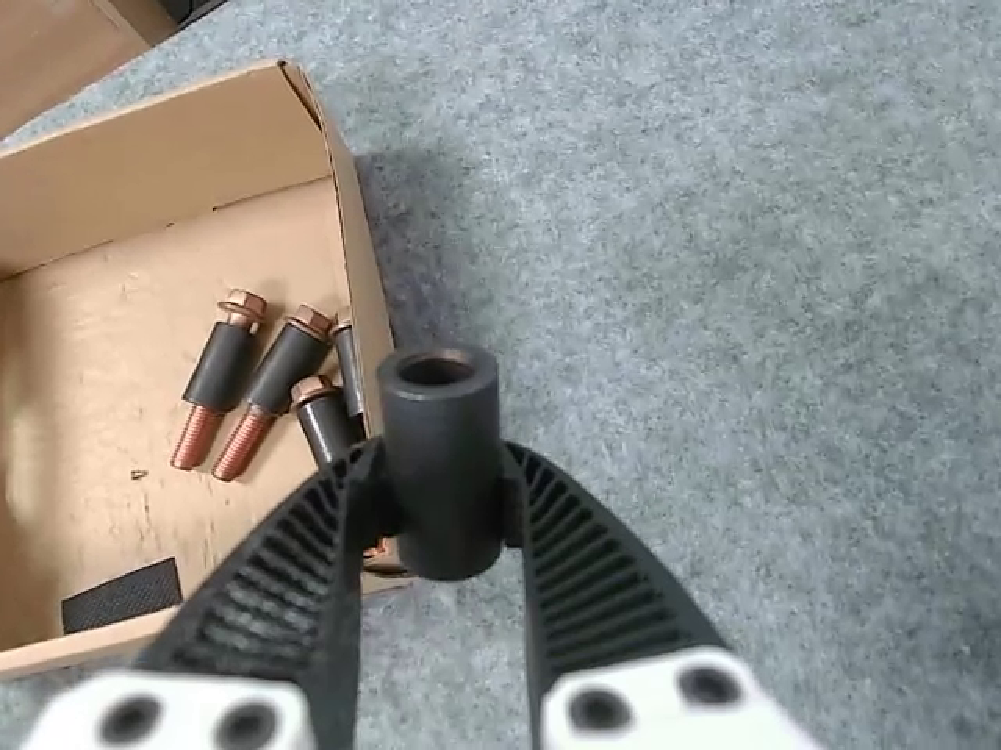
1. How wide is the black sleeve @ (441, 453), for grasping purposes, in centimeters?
about 2.0 cm
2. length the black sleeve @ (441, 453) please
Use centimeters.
about 4.2 cm
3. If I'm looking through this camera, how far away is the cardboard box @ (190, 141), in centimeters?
about 28.9 cm
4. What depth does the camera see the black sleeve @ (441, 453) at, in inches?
about 4.6 in
